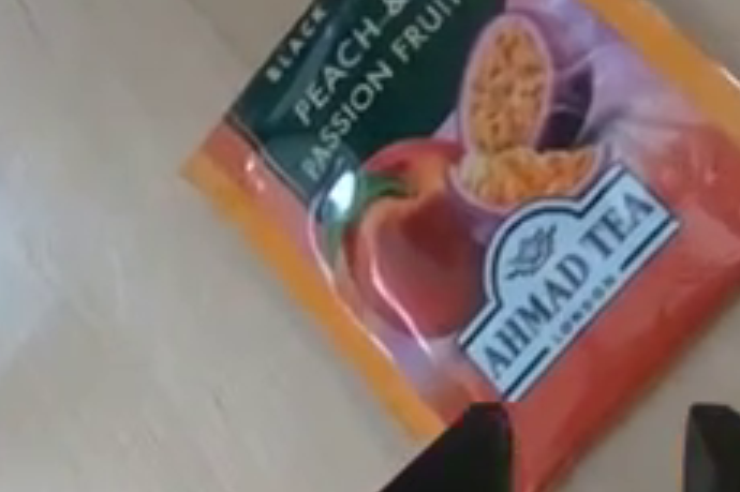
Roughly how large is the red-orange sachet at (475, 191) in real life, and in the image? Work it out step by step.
True span ≈ 6.5 cm
Edge pixels: (336, 347), (646, 3)
Span in pixels = √((646 - 336)² + (347 - 3)²) = 463 px
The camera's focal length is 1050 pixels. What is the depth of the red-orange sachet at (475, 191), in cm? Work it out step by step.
Depth = focal length × true span / span in pixels = 1050 × 6.5 / 463 = 14.7 cm
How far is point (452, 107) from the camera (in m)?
0.144
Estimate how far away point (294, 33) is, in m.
0.157
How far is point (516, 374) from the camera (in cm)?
13.8
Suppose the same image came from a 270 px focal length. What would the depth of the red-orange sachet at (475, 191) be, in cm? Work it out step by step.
Depth = focal length × true span / span in pixels = 270 × 6.5 / 463 = 3.8 cm
